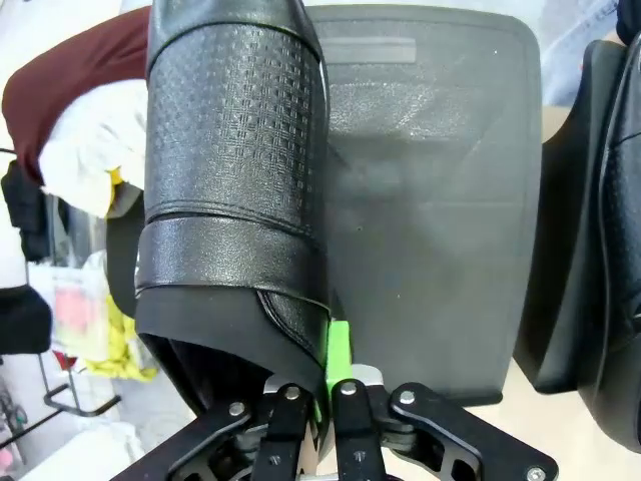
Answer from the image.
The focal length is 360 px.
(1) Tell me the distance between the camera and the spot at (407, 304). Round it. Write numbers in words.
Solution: twenty-one centimetres
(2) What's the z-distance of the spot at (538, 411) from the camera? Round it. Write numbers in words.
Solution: twenty-nine centimetres
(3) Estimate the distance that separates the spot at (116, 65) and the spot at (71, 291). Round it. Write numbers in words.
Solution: one hundred one centimetres
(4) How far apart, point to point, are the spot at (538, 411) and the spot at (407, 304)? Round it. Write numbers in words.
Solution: twenty-two centimetres
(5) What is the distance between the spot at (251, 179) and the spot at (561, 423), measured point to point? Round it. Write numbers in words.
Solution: thirty-eight centimetres
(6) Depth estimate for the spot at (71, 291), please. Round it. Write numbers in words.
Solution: one hundred fourteen centimetres
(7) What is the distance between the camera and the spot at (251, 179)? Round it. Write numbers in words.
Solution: ten centimetres
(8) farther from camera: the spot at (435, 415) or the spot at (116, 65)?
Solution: the spot at (116, 65)
